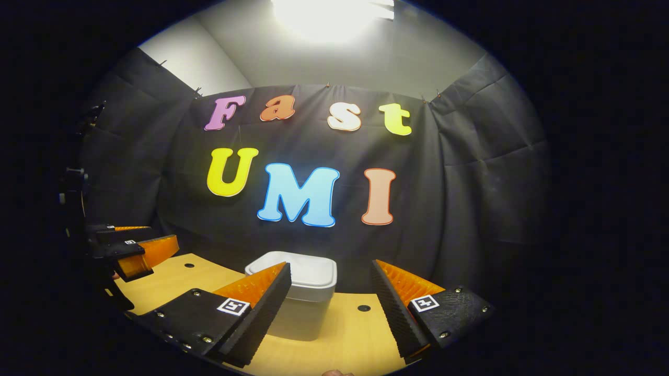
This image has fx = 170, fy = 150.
[INFO] camera range to the surface at (306,254): 68.8 centimetres
[INFO] farther target (the surface at (436,141), the surface at (223,227)): the surface at (436,141)
[INFO] depth gap the surface at (441,177) vs the surface at (462,195): 11.5 centimetres
[INFO] lens-to-surface at (212,251) distance: 66.3 centimetres
[INFO] camera depth of the surface at (225,124): 76.2 centimetres
[INFO] 3D dist the surface at (212,251) to the surface at (441,177): 129.2 centimetres
[INFO] Euclidean distance the surface at (462,195) to the surface at (223,227): 117.9 centimetres
